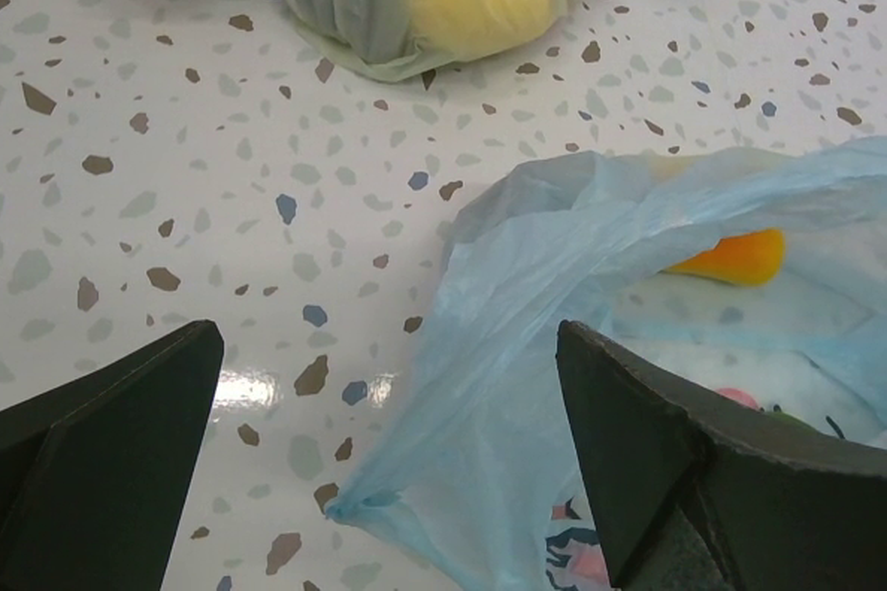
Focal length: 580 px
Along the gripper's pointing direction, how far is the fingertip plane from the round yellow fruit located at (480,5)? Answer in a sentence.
Ignoring sideways offset, the round yellow fruit located at (480,5) is ahead of the fingertips along the approach axis by 26.3cm.
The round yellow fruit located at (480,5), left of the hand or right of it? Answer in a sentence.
Aligning the TCP with the round yellow fruit located at (480,5) requires a shift to the right.
